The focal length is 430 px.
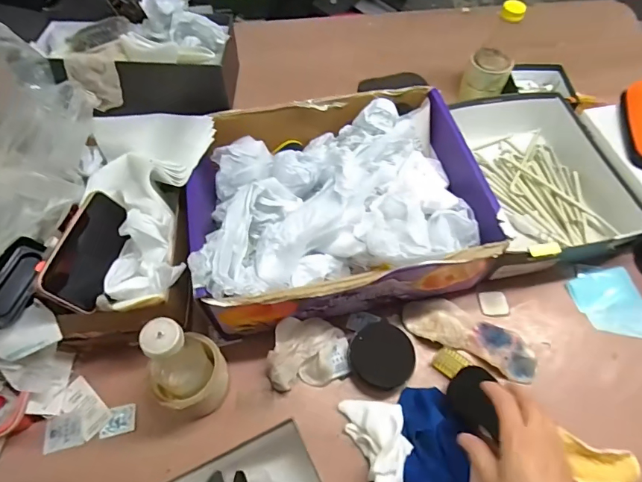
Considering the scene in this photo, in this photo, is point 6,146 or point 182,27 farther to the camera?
point 182,27

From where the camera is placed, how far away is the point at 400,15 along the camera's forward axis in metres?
0.987

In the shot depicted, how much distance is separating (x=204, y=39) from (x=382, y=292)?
475 mm

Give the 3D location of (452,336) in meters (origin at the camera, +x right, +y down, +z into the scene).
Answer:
(0.189, 0.135, 0.599)

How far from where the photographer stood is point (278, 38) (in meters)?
0.943

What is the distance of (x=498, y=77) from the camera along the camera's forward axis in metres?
0.818

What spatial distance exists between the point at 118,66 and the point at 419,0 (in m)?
2.073

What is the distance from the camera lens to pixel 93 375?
60.0cm

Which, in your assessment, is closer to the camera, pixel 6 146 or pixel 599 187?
pixel 6 146

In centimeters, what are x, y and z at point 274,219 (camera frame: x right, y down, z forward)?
(-6.4, -2.9, 59.2)

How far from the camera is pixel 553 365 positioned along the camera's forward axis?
1.992 ft

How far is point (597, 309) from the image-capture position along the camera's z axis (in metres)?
0.642

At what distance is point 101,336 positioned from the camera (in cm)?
58.9

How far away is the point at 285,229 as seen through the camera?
57.6 cm

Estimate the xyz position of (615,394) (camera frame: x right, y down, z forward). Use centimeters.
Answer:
(42.0, 21.8, 58.9)

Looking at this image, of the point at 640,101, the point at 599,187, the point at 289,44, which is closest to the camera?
the point at 640,101

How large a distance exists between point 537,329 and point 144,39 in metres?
0.750

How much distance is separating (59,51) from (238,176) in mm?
369

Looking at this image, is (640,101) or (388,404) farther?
(640,101)

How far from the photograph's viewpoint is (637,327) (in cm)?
62.8

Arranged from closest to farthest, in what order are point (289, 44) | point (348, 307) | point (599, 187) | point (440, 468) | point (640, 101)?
point (440, 468)
point (348, 307)
point (640, 101)
point (599, 187)
point (289, 44)

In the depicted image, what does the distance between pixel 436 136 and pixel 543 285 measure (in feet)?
0.971

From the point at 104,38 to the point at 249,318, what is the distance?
493 millimetres
